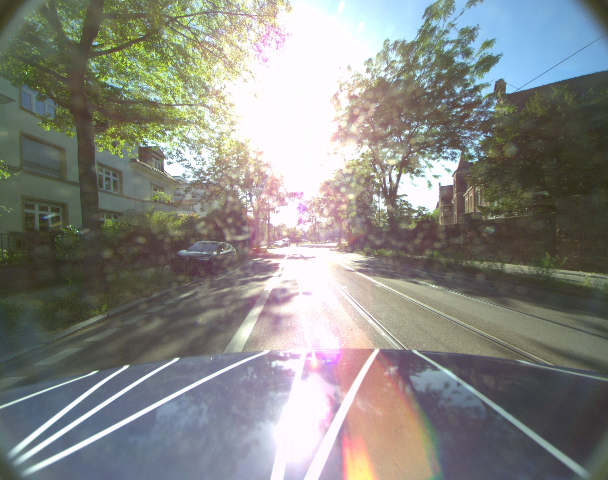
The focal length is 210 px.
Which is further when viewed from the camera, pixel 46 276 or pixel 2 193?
pixel 2 193

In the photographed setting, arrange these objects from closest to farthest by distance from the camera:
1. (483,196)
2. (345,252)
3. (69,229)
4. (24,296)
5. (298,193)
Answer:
(24,296) → (69,229) → (483,196) → (345,252) → (298,193)

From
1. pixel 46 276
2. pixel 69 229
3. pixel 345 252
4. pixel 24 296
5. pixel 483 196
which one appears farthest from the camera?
pixel 345 252

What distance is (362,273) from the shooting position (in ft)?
33.6

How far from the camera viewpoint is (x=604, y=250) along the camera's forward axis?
282 inches

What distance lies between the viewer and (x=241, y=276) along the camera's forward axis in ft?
34.3

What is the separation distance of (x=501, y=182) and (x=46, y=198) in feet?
85.7

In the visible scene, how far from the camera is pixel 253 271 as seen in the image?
11.9 meters

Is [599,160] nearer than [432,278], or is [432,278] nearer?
[432,278]

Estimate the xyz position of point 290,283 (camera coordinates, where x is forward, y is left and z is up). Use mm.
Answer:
(8214, 579, -1597)

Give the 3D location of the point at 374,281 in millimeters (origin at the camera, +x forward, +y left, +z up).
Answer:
(8289, -2678, -1533)

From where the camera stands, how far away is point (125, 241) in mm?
10338

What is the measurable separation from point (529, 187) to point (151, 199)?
2935 centimetres

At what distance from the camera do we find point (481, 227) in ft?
39.0

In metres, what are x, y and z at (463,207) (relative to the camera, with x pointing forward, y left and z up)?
(54.88, -40.62, 8.96)

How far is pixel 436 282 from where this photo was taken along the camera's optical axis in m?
8.09

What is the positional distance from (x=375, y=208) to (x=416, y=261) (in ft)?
192

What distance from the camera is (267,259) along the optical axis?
18.8m

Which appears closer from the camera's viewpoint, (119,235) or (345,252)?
(119,235)

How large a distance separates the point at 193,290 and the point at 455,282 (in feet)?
32.1

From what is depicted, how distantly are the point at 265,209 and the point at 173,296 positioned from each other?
112 feet

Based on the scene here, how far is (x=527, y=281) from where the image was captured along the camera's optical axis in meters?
6.40

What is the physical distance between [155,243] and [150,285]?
7364mm
